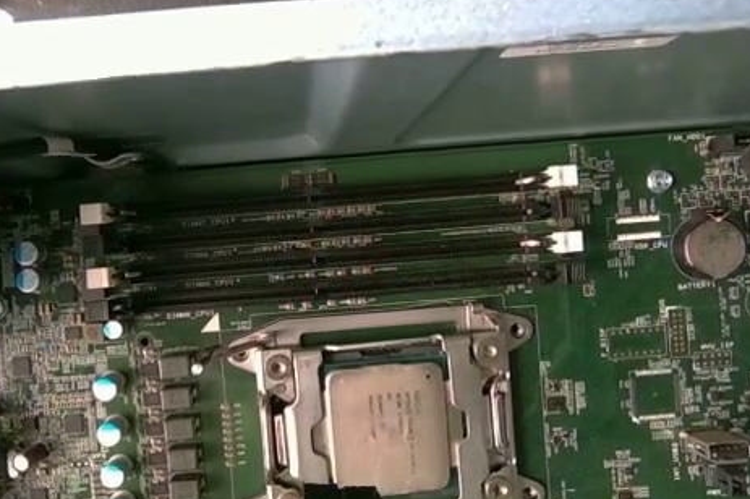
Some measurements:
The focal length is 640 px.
Input: For a loop over y counting down from height-1 in top-left-origin pixel coordinates, which is reached first, the cpu or the round coin battery seen at (703, 245)?
Output: The cpu
Input: A curtain drawn sideways across the camera's view hides the cpu sooner than the round coin battery seen at (703, 245). Was it drawn from the left or right?
Output: Left
Input: Measured horizontally, which is nearer the left border of the photo: the round coin battery seen at (703, 245) or the cpu?
Output: The cpu
